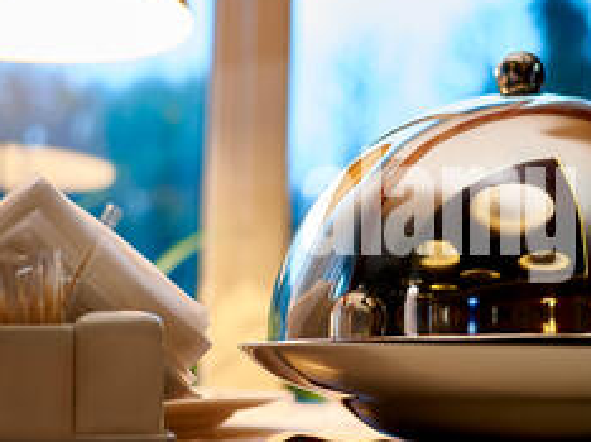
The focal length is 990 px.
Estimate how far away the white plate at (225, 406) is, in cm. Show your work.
Edges: (164, 410), (279, 397)
Real size ~ 7.2 cm
Apparent size = sqrt((279 - 164)**2 + (410 - 397)**2) = 116 px
Distance from the camera = focal length * real size / apparent size = 990 * 7.2 / 116 = 61.4 cm
